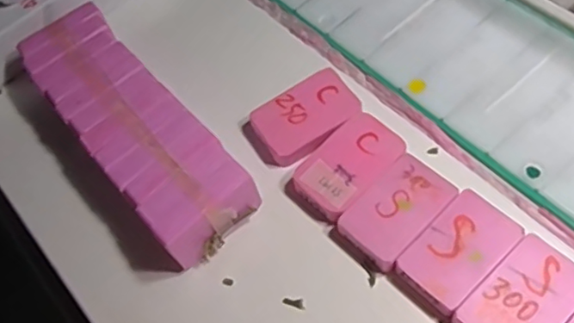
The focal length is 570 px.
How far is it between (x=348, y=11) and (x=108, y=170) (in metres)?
0.226

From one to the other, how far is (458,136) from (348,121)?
7.5 cm

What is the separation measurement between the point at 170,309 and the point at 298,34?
0.777 feet

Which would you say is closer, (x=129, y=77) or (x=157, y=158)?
(x=157, y=158)

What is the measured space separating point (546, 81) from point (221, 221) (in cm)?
24.2

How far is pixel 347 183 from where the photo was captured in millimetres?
375

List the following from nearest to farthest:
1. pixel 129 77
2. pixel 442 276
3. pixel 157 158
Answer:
1. pixel 442 276
2. pixel 157 158
3. pixel 129 77

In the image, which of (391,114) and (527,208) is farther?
(391,114)

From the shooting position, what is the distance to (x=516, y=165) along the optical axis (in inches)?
14.87

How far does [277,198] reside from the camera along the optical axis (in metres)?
0.391

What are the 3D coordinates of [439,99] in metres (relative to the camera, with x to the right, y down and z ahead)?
(0.106, -0.043, 0.409)

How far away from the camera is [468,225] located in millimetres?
351

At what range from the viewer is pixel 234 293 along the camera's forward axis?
365 mm

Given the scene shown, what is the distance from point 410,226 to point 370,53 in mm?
147

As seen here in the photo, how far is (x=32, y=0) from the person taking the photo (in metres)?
0.462

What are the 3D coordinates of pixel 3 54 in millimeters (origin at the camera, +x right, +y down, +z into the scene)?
(-233, -88, 462)

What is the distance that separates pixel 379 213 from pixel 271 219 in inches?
2.89

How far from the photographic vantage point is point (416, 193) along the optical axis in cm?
36.5

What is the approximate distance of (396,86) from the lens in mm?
425

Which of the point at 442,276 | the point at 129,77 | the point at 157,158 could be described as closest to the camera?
the point at 442,276

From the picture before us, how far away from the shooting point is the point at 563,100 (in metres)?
0.397

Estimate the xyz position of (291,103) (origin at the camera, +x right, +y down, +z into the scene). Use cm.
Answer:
(0.3, -4.1, 41.0)

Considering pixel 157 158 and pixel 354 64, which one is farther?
pixel 354 64
